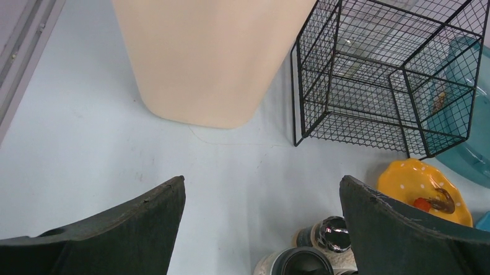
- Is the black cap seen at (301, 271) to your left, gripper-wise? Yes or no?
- No
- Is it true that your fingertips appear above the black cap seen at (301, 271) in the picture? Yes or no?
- Yes
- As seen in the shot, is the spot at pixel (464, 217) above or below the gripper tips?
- Below
